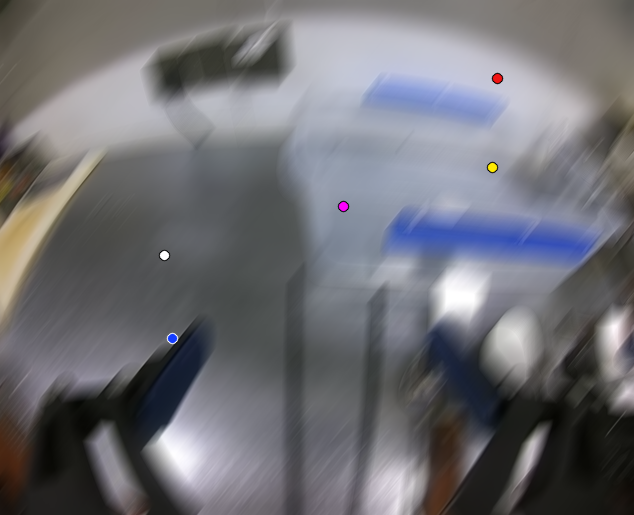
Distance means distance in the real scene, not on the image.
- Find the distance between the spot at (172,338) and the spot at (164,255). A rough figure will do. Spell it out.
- One hundred twenty-eight millimetres.
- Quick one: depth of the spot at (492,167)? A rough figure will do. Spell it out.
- Four hundred thirty-five millimetres.
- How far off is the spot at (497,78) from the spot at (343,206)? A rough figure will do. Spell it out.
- Four hundred one millimetres.
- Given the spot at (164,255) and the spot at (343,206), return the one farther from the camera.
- The spot at (164,255).
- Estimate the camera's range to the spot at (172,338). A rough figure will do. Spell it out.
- Two hundred sixty-eight millimetres.
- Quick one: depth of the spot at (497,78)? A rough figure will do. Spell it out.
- Three hundred eight millimetres.
